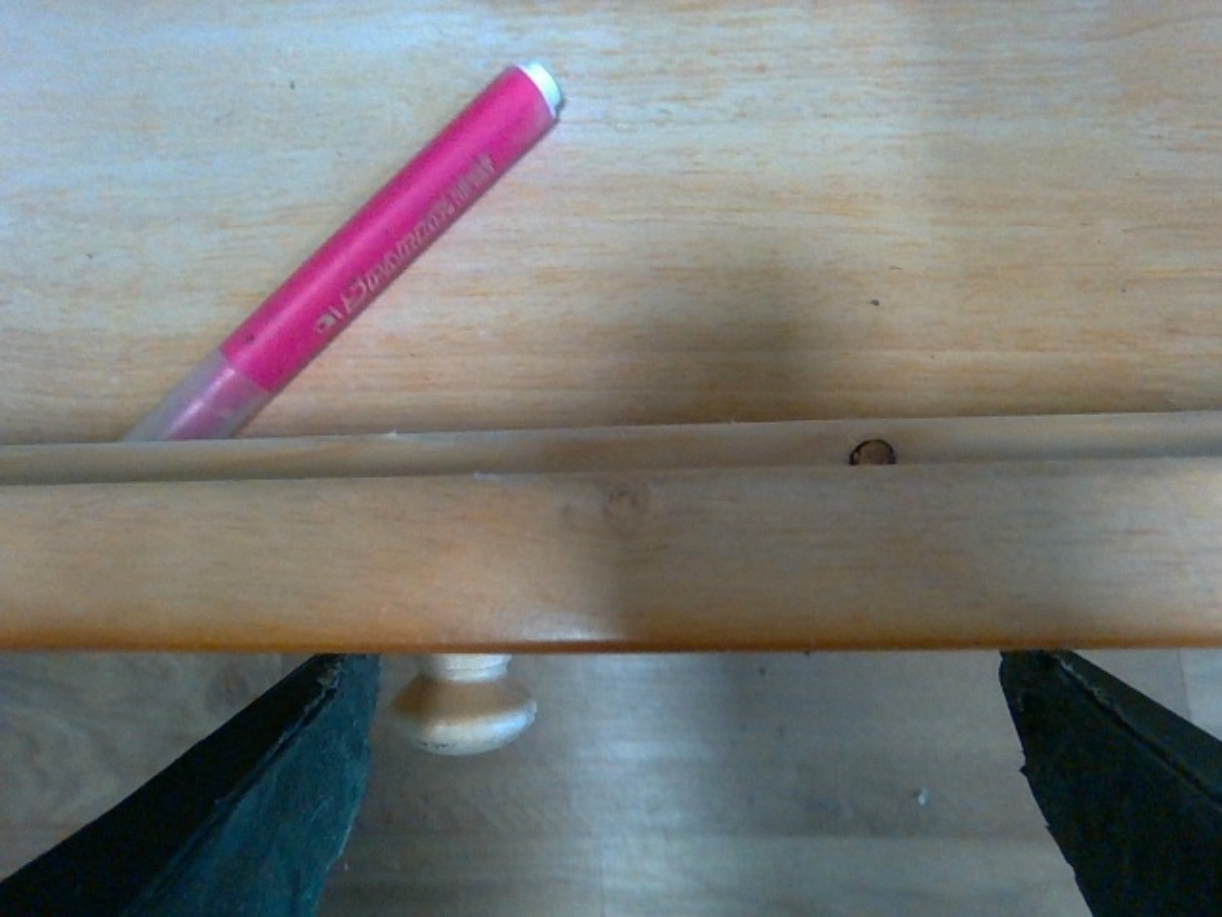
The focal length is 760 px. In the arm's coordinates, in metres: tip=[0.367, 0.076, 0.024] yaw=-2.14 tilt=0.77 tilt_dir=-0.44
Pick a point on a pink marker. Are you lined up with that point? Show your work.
Pink marker: at (363, 247)
Spot straight below the gripper: (671, 638)
Offset right in the picture ≈ -0.061 m
Offset up in the picture ≈ 0.075 m
Picture right, in the arm's axes = (cos(yaw), sin(yaw)) = (cos(-2.14), sin(-2.14)) = (-0.539, -0.842)
Picture up, in the arm's axes = (-sin(yaw), cos(yaw)) = (0.842, -0.539)
Move = offset right × picture right + offset up × picture up = -0.061 × (-0.539, -0.842) + 0.075 × (0.842, -0.539) = (0.096, 0.011) m
Target = tip + move = (0.367, 0.076) + (0.096, 0.011) = (0.463, 0.087) m
Length of the move = √(0.096² + 0.011²) = 0.097 m
Lined up (within 0.02 m)? 0.097 ≥ 0.02, so no
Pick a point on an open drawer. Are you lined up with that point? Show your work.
Open drawer: at (611, 554)
Spot straight below the gripper: (671, 638)
Offset right in the picture ≈ -0.004 m
Offset up in the picture ≈ 0.007 m
Picture right, in the arm's axes = (cos(yaw), sin(yaw)) = (cos(-2.14), sin(-2.14)) = (-0.539, -0.842)
Picture up, in the arm's axes = (-sin(yaw), cos(yaw)) = (0.842, -0.539)
Move = offset right × picture right + offset up × picture up = -0.004 × (-0.539, -0.842) + 0.007 × (0.842, -0.539) = (0.008, 0.000) m
Target = tip + move = (0.367, 0.076) + (0.008, 0.000) = (0.375, 0.076) m
Length of the move = √(0.008² + 0.000²) = 0.008 m
Lined up (within 0.02 m)? 0.008 < 0.02, so yes
